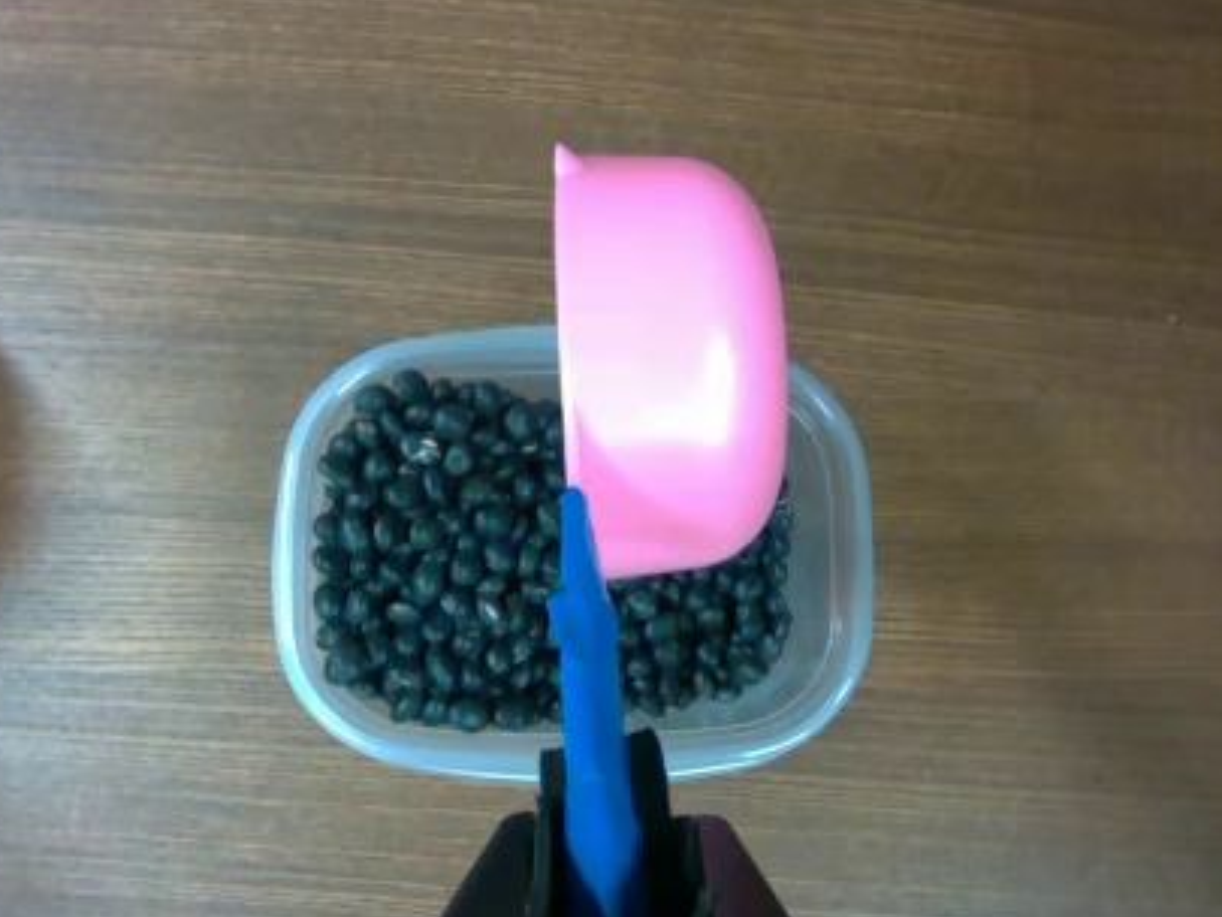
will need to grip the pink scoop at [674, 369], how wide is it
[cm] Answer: 3.2 cm
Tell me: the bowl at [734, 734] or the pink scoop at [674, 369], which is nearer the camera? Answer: The pink scoop
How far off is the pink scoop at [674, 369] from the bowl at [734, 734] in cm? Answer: 14.8 cm
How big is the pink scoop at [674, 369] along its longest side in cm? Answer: 6.2 cm
